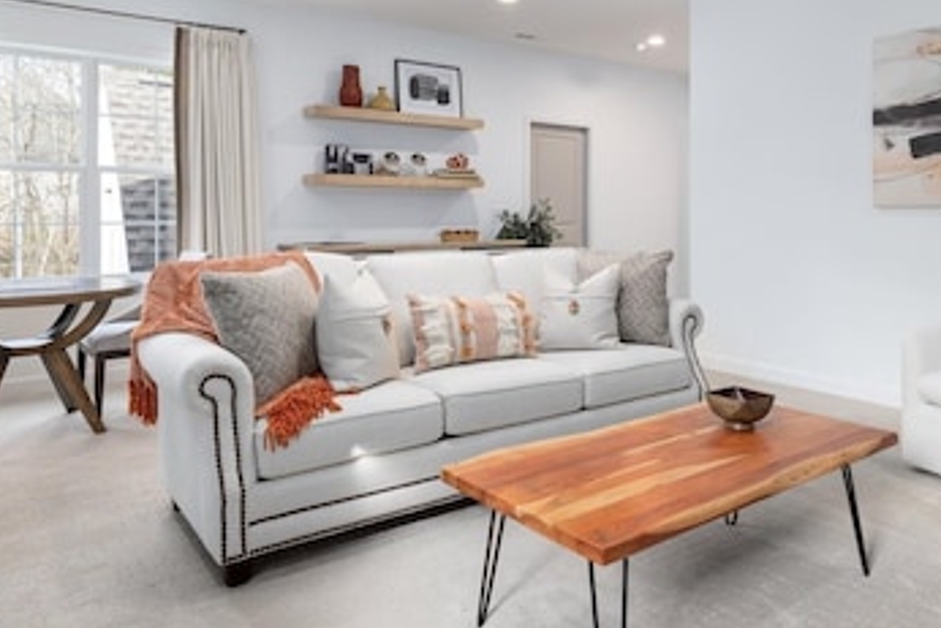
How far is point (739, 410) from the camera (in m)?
2.412
